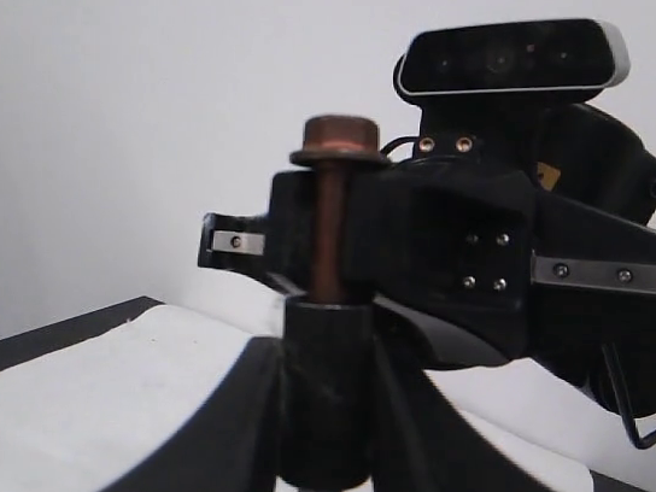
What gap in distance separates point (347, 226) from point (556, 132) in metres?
0.174

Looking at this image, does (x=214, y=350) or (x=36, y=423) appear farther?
(x=214, y=350)

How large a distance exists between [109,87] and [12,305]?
1.427 feet

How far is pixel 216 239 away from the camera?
214 millimetres

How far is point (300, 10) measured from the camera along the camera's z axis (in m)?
0.708

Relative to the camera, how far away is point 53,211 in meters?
0.936

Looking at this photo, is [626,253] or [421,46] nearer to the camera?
[626,253]

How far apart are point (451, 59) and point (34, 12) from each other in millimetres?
852

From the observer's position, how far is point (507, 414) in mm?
749

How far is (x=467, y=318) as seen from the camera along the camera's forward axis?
0.149 metres

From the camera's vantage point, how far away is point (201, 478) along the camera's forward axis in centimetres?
7.1

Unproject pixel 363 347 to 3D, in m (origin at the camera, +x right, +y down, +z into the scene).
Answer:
(0.006, 0.018, 0.109)

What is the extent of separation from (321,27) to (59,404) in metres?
0.501

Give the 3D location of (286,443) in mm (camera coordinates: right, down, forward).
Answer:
(-7, 35, 109)

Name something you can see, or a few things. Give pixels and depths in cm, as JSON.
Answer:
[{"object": "sleeve", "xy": [324, 432], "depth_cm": 10.6}]

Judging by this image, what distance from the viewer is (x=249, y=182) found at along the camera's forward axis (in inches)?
31.12

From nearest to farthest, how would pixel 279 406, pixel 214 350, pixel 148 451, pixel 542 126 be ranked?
pixel 279 406 → pixel 542 126 → pixel 148 451 → pixel 214 350

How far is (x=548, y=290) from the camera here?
0.175 meters
